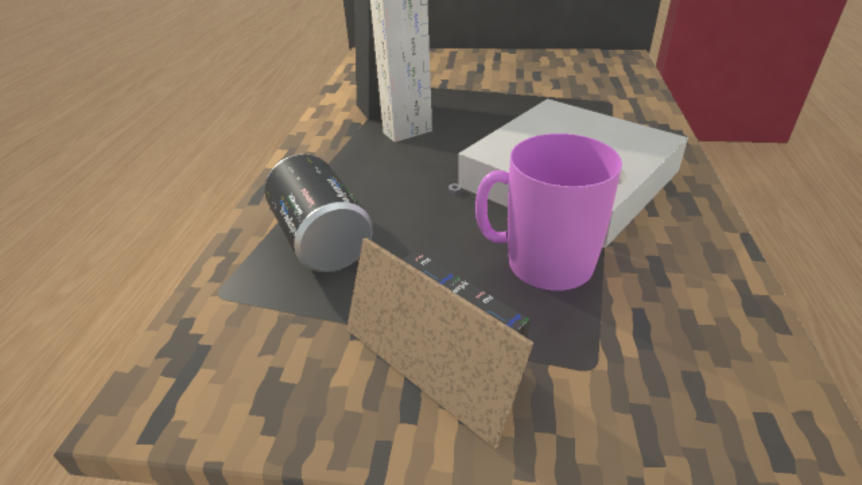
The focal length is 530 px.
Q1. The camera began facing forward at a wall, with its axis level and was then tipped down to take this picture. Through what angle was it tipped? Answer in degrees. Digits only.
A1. 38

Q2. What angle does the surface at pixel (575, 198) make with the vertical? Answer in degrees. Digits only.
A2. 0

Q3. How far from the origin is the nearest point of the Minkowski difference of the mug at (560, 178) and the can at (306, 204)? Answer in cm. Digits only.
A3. 10

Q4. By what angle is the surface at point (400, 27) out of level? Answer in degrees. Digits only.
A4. 90

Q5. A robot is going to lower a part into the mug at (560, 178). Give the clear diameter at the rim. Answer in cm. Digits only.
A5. 9

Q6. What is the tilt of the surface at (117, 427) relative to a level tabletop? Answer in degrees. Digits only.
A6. 0

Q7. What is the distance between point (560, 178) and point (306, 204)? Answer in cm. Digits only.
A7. 23

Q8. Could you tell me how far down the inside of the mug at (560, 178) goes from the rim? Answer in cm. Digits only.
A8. 11

